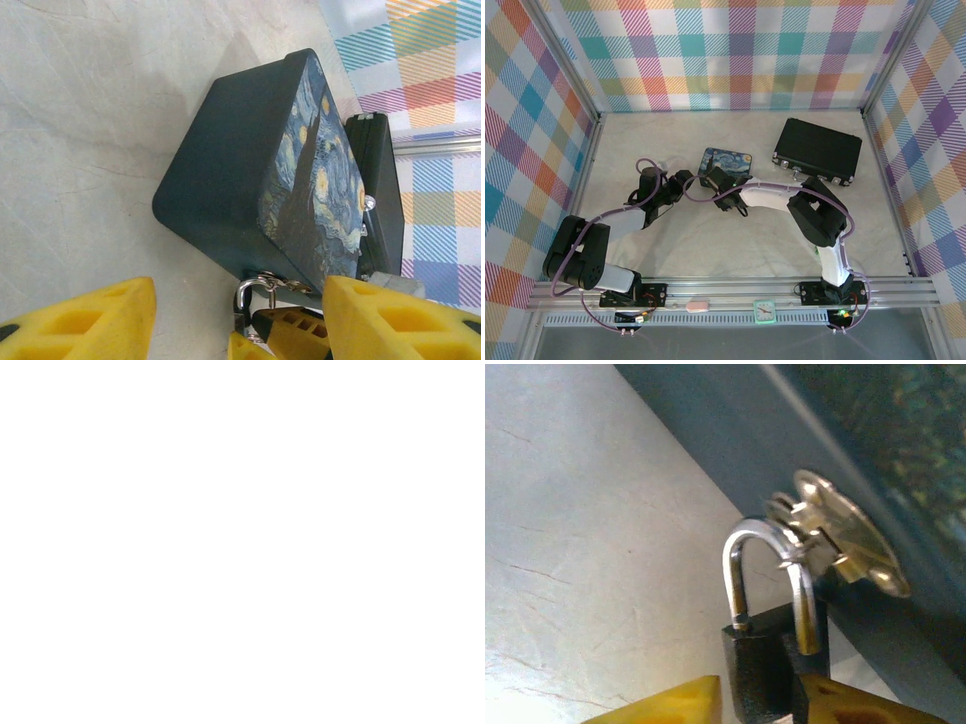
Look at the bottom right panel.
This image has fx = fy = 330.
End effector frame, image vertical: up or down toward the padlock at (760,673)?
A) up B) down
A) up
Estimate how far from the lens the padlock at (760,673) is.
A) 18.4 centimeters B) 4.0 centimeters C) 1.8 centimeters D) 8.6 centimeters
D) 8.6 centimeters
